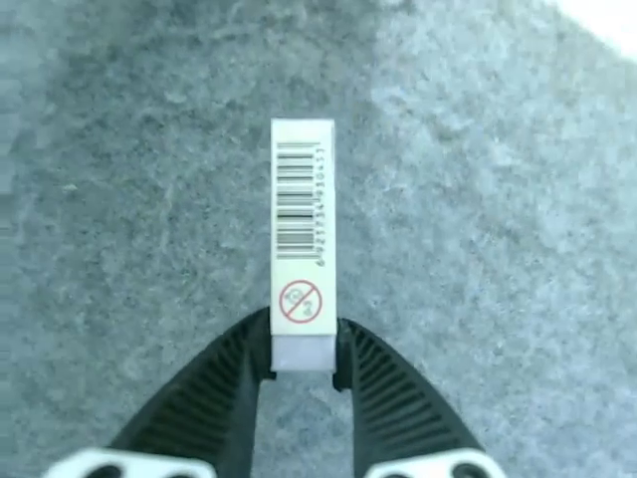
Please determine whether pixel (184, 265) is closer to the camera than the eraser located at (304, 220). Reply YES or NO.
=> NO
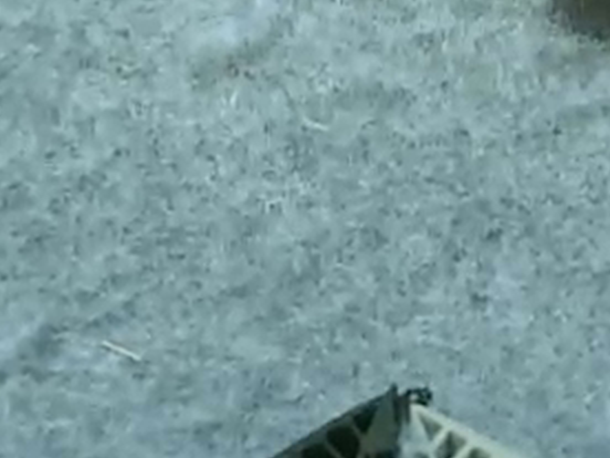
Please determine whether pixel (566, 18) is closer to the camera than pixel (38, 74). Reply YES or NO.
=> YES
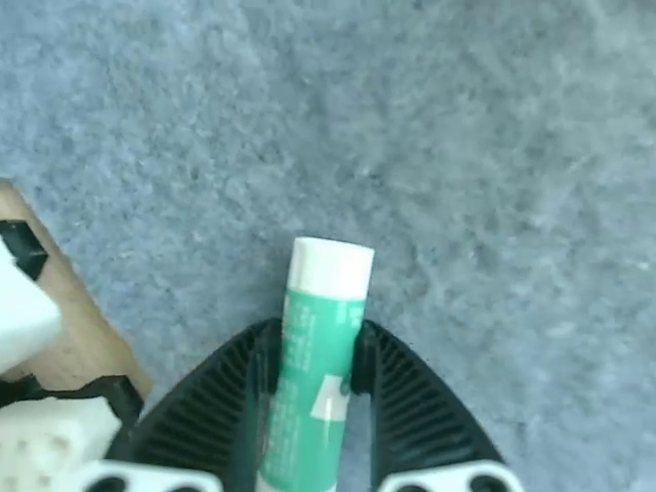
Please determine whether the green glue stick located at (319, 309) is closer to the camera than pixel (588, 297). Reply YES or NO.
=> YES
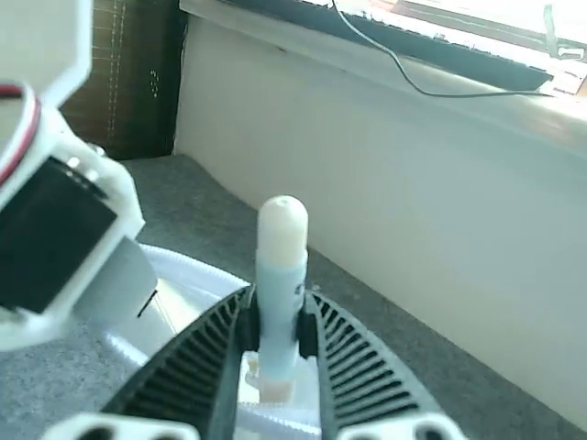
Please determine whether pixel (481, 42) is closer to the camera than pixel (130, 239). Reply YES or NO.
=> NO
